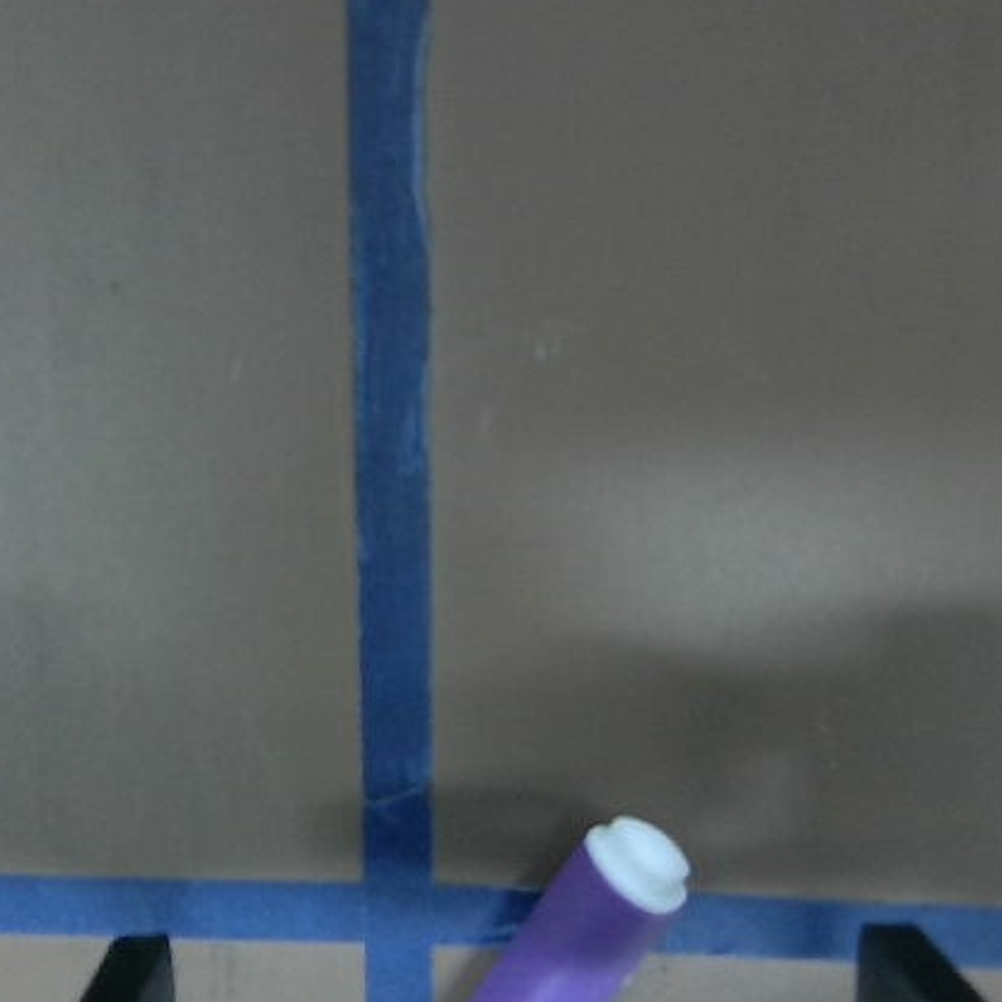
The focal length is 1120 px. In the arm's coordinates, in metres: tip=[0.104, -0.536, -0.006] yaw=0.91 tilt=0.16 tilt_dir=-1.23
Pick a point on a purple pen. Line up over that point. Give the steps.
Purple pen: pixel (612, 904)
Where the gripper would land: (508, 953)
Offset right in the picture ≈ 0.014 m
Offset up in the picture ≈ 0.015 m
Picture right, in the arm's axes = (cos(yaw), sin(yaw)) = (cos(0.91), sin(0.91)) = (0.614, 0.790)
Picture up, in the arm's axes = (-sin(yaw), cos(yaw)) = (-0.790, 0.614)
Move = offset right × picture right + offset up × picture up = 0.014 × (0.614, 0.790) + 0.015 × (-0.790, 0.614) = (-0.003, 0.020) m
Target = tip + move = (0.104, -0.536) + (-0.003, 0.020) = (0.101, -0.516) m
Distance to move = √((-0.003)² + 0.020²) = 0.02022 m
Lined up already (within 0.02 m)? 0.02022 ≥ 0.02, so no
